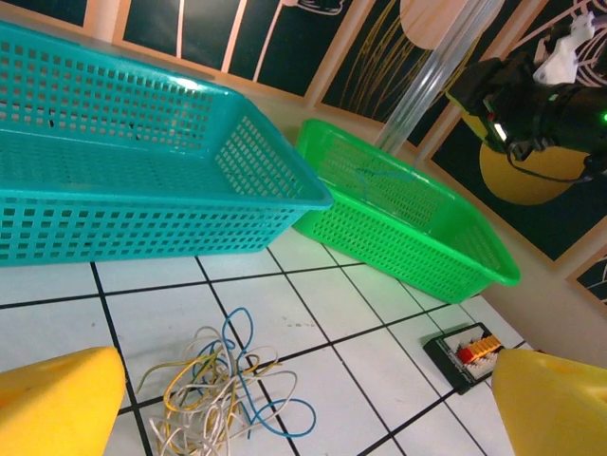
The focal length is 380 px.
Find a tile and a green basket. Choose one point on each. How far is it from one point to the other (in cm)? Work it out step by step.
Tile: at (338, 306), depth ~ 44.6 cm
Green basket: at (396, 220), depth ~ 46.6 cm
Offset across the image ~ 12.6 cm
Depth offset = 46.6 - 44.6 = 2.0 cm
Total distance = sqrt(offset across the image**2 + depth offset**2) = sqrt(12.6**2 + 2.0**2) = 12.8 cm
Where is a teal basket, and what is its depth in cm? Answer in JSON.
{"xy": [131, 159], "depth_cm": 46.6}
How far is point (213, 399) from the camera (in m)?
0.279
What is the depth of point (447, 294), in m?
0.555
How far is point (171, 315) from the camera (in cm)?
32.5
